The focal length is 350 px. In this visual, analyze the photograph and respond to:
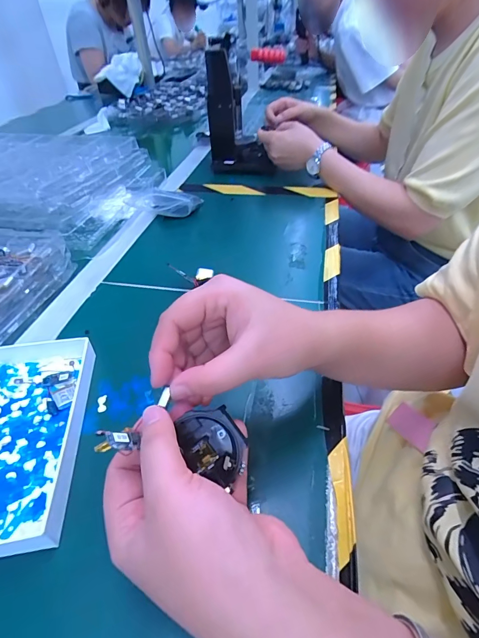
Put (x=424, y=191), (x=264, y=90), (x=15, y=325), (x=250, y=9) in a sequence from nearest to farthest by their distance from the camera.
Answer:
1. (x=15, y=325)
2. (x=424, y=191)
3. (x=264, y=90)
4. (x=250, y=9)

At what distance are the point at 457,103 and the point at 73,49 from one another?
65.55 inches

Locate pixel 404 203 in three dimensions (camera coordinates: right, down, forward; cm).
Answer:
(26.8, -18.9, 56.8)

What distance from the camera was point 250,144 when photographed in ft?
2.408

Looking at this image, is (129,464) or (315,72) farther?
(315,72)

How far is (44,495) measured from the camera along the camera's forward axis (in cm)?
25.4

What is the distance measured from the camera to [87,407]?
0.308m

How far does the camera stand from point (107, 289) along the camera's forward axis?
442 mm

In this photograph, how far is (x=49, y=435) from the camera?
0.945 ft

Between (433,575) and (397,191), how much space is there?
0.519 m

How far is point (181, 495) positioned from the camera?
0.151m

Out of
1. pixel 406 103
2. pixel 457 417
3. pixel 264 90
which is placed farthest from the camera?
pixel 264 90

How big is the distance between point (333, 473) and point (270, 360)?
0.115 meters

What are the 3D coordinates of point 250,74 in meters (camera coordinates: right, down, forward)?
(0.046, -1.001, 1.430)

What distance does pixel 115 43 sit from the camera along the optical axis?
166.9 centimetres

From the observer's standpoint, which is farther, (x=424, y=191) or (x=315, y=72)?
(x=315, y=72)

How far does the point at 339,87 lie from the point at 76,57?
1.244 meters

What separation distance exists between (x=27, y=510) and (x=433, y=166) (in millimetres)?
626

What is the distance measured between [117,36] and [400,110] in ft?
5.111

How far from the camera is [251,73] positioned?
1.434 metres

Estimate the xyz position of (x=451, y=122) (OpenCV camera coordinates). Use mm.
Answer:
(296, -274, 486)

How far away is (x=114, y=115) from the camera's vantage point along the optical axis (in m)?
1.080

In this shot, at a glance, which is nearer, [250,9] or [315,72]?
[315,72]
